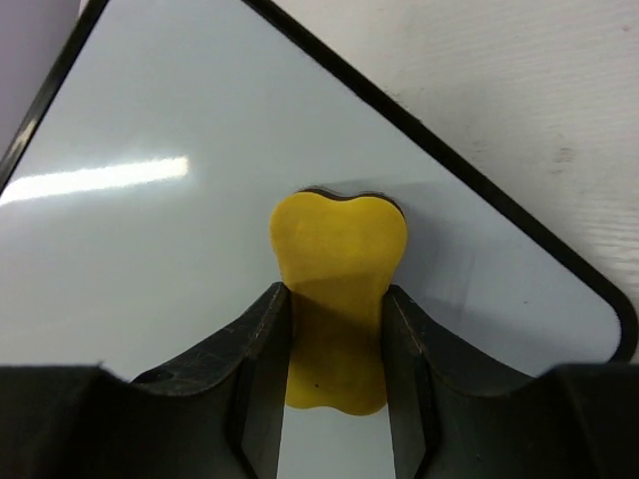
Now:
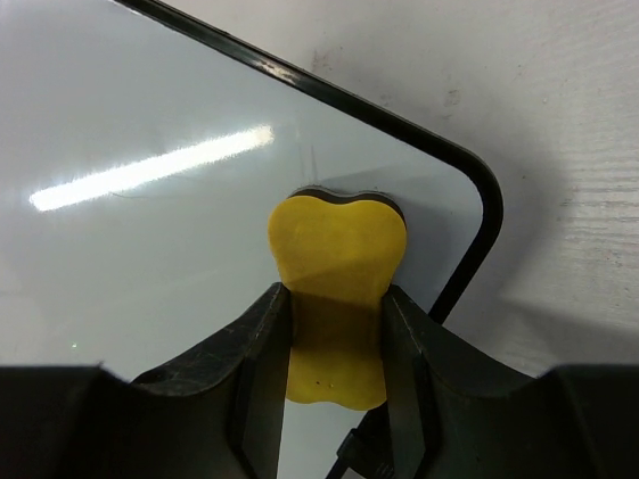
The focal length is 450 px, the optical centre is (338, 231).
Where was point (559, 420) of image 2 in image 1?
on the gripper
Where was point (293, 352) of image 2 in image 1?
moved
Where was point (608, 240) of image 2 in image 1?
out of view
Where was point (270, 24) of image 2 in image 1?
hidden
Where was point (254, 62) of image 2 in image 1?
moved
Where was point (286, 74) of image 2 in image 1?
moved
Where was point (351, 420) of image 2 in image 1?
hidden
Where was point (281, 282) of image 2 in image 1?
on the gripper
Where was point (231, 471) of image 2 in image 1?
on the gripper
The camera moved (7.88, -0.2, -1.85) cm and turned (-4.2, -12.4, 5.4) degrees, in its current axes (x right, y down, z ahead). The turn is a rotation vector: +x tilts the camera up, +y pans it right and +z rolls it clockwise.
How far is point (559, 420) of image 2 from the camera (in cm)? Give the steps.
Same point in image 1: it moves with the camera, so can't triangulate
Depth ≈ 3.6 cm
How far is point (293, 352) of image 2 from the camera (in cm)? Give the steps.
Same point in image 1: it moved, so can't triangulate
Depth ≈ 14.1 cm
